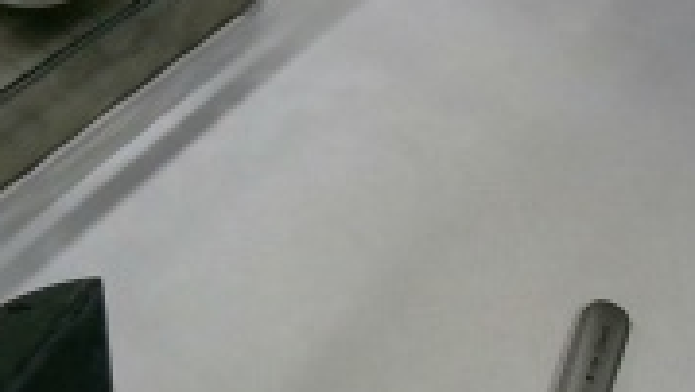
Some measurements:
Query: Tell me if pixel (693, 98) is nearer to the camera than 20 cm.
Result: No
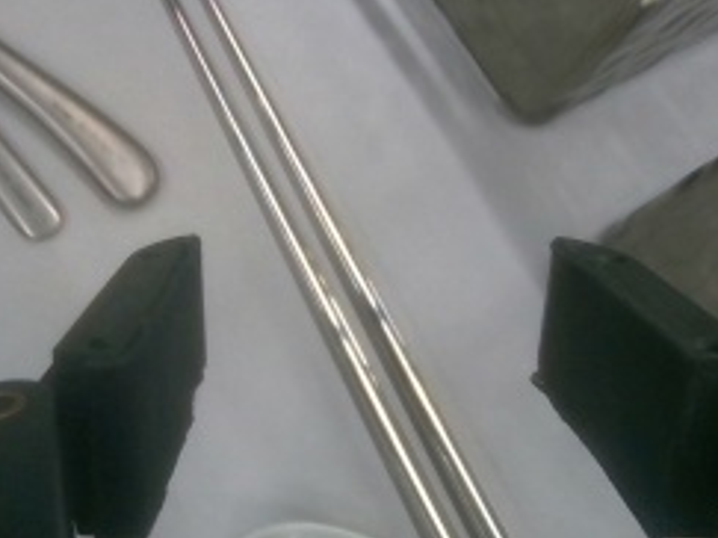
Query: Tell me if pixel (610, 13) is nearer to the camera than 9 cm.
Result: No
